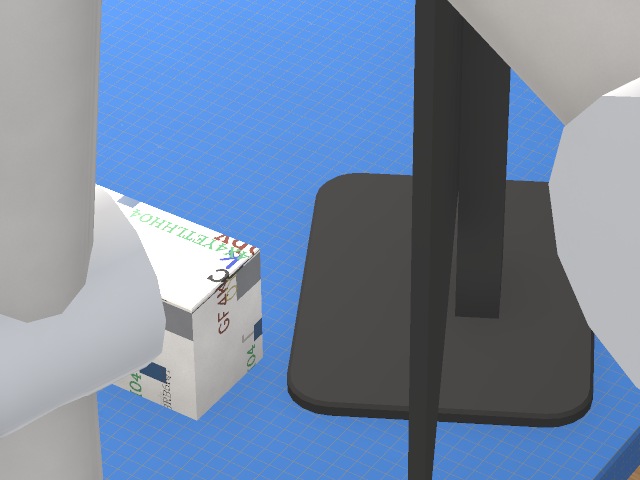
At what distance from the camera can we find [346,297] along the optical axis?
1545 mm

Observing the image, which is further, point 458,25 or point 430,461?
point 458,25

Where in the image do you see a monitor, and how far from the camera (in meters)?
[495,295], 1.518 meters

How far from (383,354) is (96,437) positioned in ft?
0.90

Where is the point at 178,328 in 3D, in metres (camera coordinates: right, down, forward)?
(-0.076, 0.048, 1.441)

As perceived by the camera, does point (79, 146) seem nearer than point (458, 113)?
Yes

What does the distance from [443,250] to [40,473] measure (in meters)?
0.23

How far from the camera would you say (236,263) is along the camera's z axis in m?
1.46

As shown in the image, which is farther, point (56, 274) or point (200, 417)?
point (200, 417)

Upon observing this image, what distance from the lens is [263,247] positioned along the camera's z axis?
1600mm

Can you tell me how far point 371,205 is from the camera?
5.302 ft

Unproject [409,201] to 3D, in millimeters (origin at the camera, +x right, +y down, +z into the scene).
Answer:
(54, -23, 1619)

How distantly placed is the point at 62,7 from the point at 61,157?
0.08 m

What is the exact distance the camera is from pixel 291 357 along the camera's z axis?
150.3 centimetres

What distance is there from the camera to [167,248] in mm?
1470

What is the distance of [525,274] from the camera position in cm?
156.1

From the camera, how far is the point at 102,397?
1491 mm

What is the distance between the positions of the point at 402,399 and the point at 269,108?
0.31 metres
